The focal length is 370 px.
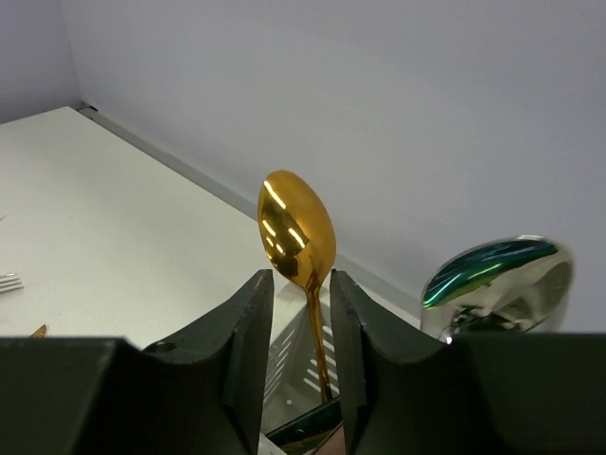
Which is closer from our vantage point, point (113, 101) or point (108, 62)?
point (108, 62)

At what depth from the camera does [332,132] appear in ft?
1.214

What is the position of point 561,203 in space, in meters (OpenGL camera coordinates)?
(0.200, 0.017, -0.282)

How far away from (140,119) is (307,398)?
468mm

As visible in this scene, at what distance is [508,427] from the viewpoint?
0.029 meters

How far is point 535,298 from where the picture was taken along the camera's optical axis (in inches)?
4.83

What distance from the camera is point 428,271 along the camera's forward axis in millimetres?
382

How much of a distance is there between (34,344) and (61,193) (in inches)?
18.42

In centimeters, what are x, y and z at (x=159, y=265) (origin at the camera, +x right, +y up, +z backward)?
(-13.9, -4.0, -37.0)

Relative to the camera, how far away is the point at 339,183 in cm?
39.6

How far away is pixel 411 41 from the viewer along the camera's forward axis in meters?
0.289

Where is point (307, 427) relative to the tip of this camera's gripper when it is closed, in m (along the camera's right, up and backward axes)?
(0.004, -0.087, -0.049)

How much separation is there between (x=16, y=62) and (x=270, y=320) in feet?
2.034

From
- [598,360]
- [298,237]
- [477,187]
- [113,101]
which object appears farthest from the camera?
[113,101]

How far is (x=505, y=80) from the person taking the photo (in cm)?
26.6

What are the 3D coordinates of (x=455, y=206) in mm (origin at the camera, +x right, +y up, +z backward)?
(140, 18, -332)

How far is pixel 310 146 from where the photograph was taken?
39.5 centimetres

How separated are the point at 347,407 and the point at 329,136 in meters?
0.319

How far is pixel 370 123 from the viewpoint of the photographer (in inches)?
13.47

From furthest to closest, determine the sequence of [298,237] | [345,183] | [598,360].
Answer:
[345,183]
[298,237]
[598,360]

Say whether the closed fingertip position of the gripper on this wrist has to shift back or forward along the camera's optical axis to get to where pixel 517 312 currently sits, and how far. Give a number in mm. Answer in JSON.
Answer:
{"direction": "back", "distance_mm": 21}

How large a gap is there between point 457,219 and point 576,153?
10.3 cm

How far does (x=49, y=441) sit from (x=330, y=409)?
190mm

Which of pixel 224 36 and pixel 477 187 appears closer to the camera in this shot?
pixel 477 187

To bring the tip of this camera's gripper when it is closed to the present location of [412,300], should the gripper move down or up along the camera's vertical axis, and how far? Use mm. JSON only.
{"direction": "down", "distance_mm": 59}

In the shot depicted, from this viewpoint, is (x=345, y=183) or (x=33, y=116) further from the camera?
(x=33, y=116)

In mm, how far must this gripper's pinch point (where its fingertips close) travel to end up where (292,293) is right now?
59
